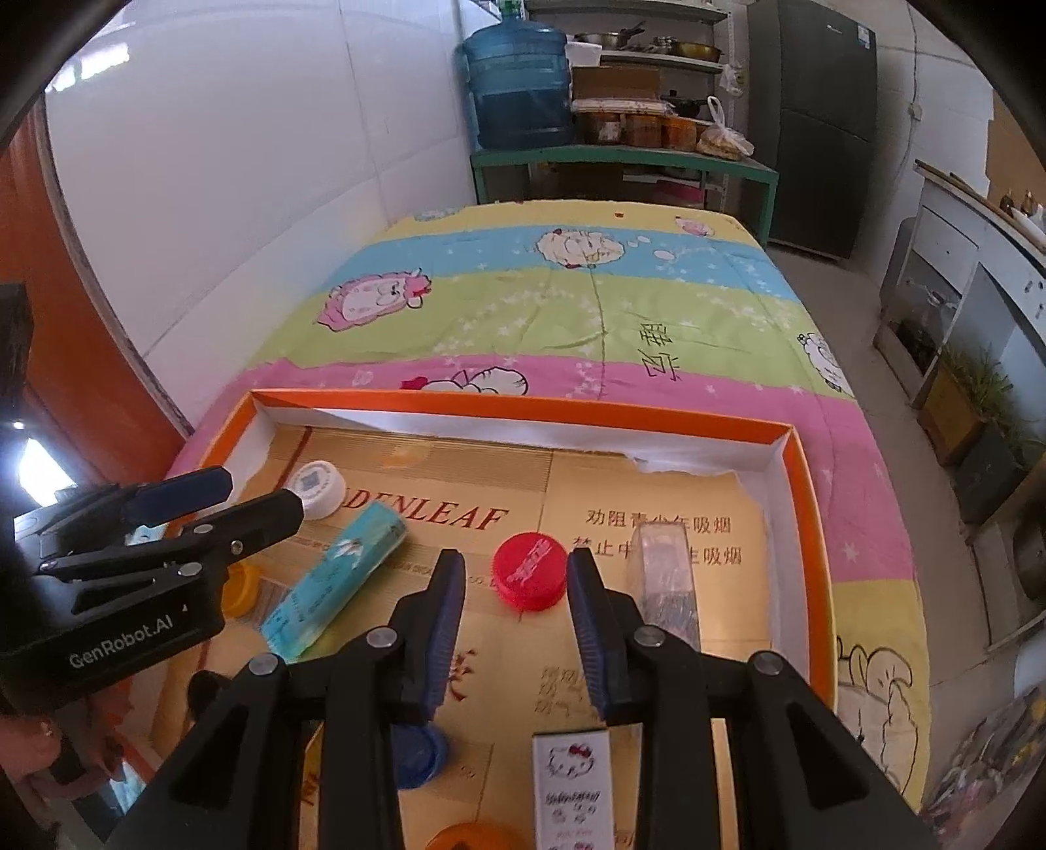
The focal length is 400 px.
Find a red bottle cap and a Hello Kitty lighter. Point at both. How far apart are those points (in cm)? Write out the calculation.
Red bottle cap: pixel (528, 573), depth ~ 14.4 cm
Hello Kitty lighter: pixel (572, 762), depth ~ 10.0 cm
Difference across the image ~ 5.6 cm
Depth difference = 14.4 - 10.0 = 4.4 cm
Straight-line distance = sqrt(difference across the image**2 + depth difference**2) = sqrt(5.6**2 + 4.4**2) = 7.1 cm
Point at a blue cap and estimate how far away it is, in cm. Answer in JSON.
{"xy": [419, 748], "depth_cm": 11.0}
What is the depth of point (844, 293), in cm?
126.2
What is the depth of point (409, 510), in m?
0.18
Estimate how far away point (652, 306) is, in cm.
27.6
